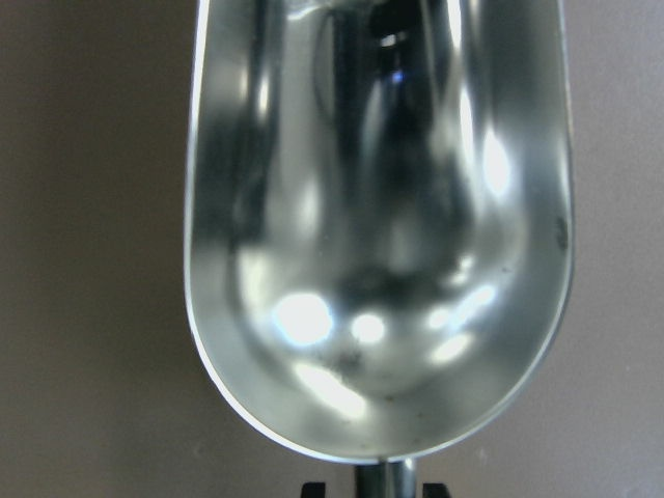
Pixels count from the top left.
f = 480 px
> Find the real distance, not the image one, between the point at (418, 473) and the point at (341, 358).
About 8.2 cm.
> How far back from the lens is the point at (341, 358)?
About 14.2 cm.
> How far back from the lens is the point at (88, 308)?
About 15.3 cm.
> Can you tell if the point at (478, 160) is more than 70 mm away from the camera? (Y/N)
Y.
